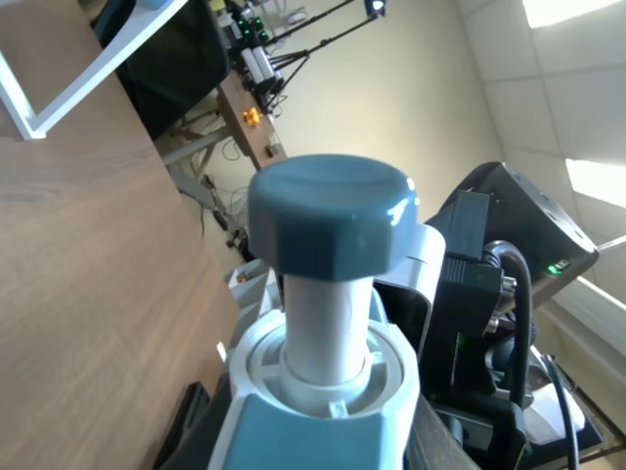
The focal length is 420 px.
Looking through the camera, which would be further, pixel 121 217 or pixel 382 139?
pixel 382 139

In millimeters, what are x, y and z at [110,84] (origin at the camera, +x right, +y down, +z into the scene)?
(-379, -282, 777)

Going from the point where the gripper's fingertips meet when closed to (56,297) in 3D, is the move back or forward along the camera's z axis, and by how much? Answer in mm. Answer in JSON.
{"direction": "forward", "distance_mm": 342}

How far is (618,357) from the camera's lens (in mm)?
3742

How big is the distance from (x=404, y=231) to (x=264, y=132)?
103.25 inches

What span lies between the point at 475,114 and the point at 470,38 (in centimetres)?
75.8

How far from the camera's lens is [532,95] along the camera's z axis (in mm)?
3864

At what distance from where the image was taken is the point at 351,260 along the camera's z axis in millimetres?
62

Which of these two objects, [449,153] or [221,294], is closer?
[221,294]

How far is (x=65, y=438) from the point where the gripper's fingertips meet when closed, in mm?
394

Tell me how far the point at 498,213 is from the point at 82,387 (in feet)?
1.40

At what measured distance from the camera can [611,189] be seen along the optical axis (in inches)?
136.07

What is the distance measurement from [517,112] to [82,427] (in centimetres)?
461.2

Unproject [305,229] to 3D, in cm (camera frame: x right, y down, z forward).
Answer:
(-0.1, -0.1, 6.1)

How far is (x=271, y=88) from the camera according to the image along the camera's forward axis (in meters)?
2.77

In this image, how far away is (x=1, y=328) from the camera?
361 millimetres

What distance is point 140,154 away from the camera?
0.80 m

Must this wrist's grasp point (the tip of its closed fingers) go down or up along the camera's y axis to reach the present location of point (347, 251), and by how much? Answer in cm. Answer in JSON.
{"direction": "up", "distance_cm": 3.4}

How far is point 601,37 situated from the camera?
2.96 meters

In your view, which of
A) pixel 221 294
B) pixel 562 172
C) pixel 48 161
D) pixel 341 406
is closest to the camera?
pixel 341 406

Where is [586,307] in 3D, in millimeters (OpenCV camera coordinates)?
(2515, 667, 3938)

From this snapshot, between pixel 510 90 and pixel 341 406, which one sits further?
pixel 510 90

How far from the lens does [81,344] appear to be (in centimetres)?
44.8

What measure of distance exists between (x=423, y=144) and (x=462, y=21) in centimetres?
126.3

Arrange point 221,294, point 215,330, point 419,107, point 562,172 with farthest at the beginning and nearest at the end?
point 419,107 > point 562,172 > point 221,294 > point 215,330

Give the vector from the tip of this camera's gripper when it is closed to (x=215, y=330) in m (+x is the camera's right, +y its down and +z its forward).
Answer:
(-0.186, 0.149, 0.717)
